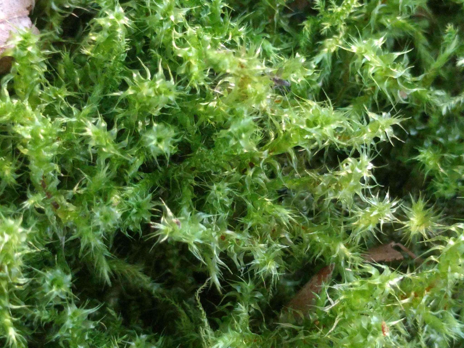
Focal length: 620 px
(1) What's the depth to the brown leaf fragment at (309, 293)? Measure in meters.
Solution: Approximately 0.097 m.
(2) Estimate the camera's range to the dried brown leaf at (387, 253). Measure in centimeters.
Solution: Approximately 9.9 cm.
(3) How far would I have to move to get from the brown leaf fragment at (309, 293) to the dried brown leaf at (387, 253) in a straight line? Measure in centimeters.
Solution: Approximately 1.4 cm.
